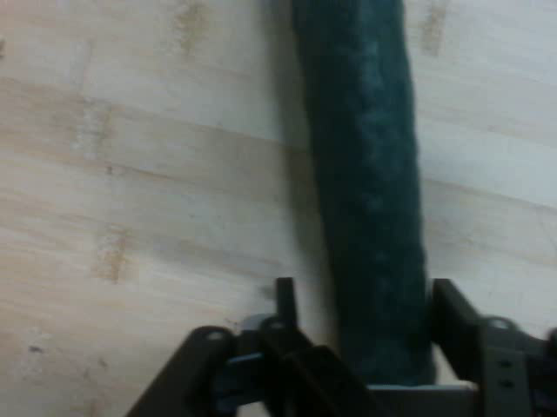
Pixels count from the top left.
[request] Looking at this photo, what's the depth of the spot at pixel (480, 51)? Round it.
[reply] ~0.21 m
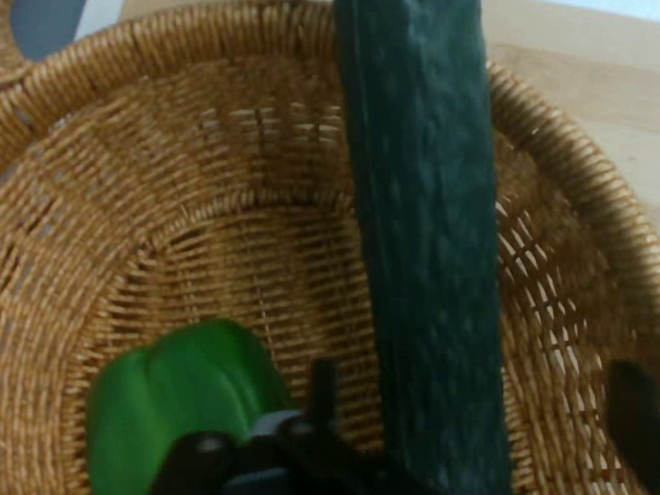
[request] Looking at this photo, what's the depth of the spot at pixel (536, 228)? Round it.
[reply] ~0.23 m
